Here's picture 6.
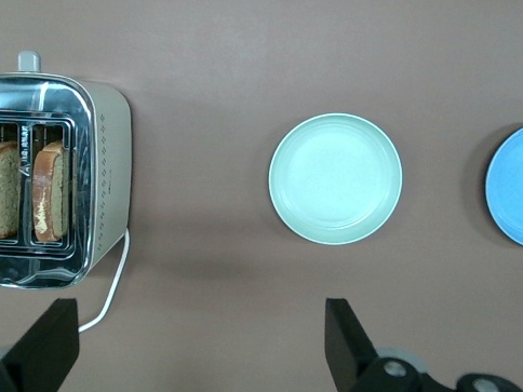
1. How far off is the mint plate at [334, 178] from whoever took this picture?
64.0 cm
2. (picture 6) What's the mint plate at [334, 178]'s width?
20.2 cm
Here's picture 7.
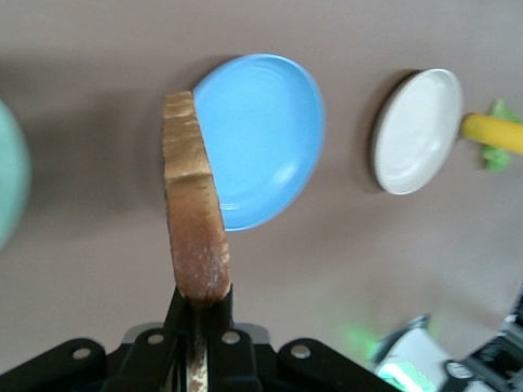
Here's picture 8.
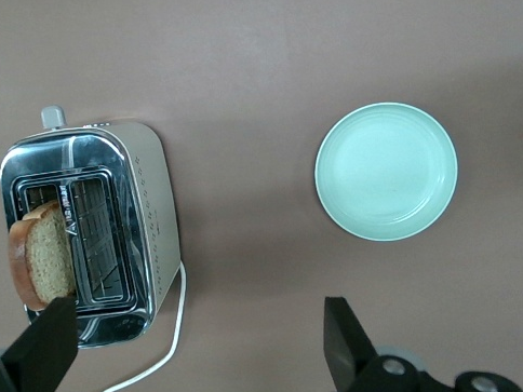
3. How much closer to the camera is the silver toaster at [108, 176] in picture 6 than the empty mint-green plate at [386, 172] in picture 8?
8.0 cm
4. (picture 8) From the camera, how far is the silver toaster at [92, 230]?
47.3 cm
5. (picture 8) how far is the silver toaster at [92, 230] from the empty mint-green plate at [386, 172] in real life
40.9 cm
